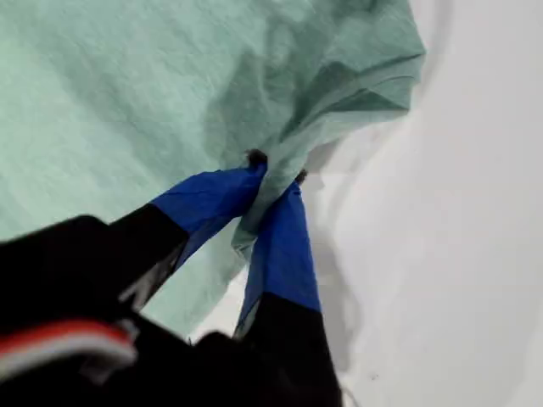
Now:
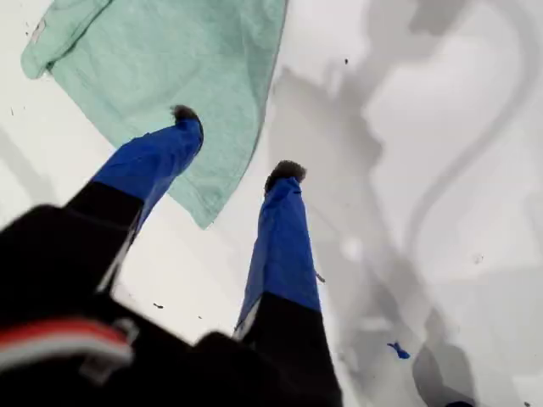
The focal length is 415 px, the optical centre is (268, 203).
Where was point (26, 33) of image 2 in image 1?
out of view
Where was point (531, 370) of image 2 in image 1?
out of view
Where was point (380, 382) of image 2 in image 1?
out of view
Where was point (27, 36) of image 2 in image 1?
out of view
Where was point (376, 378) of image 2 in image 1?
out of view
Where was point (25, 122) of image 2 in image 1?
out of view
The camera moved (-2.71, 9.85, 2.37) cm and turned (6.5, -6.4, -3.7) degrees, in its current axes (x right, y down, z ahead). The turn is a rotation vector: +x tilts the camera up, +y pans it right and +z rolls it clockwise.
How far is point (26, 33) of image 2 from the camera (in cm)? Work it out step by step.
Match in image 1: out of view, so can't triangulate
Estimated depth ~ 37.4 cm
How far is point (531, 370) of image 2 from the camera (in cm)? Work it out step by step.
Match in image 1: out of view, so can't triangulate
Estimated depth ~ 23.9 cm
